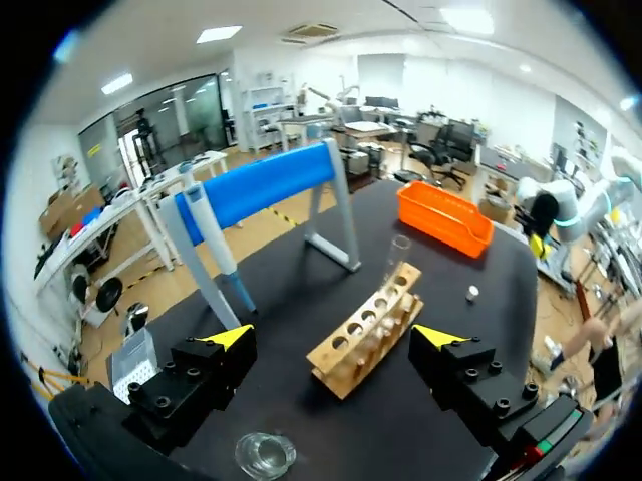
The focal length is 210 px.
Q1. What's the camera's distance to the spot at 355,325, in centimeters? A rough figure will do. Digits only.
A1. 29

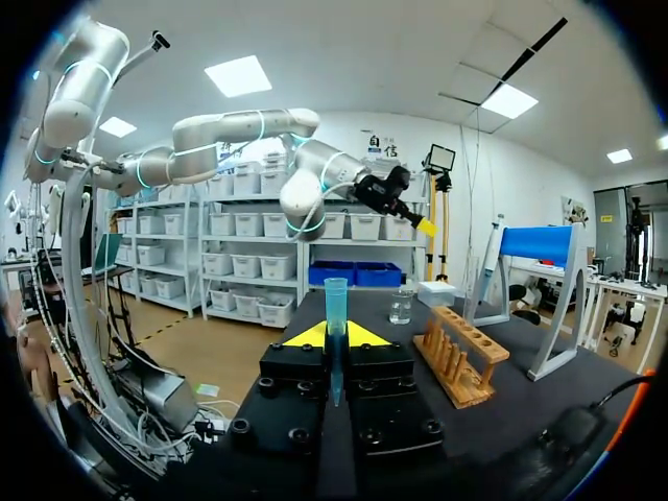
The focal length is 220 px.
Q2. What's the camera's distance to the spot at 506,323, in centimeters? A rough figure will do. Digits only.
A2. 46

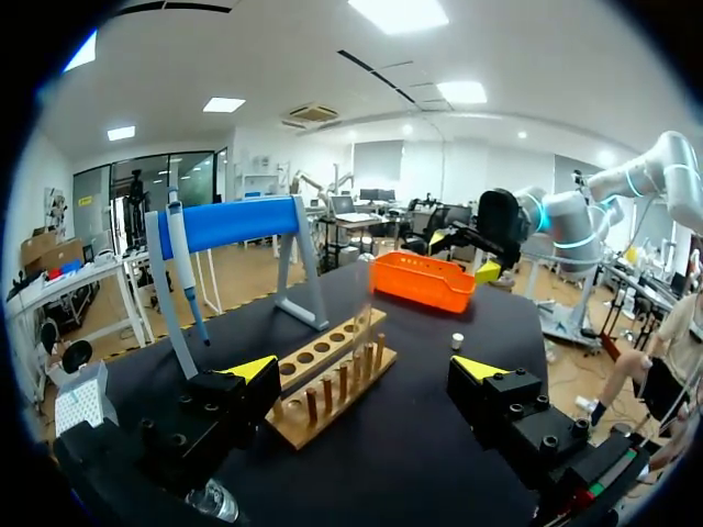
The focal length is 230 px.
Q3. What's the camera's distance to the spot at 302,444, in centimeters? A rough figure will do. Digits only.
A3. 22

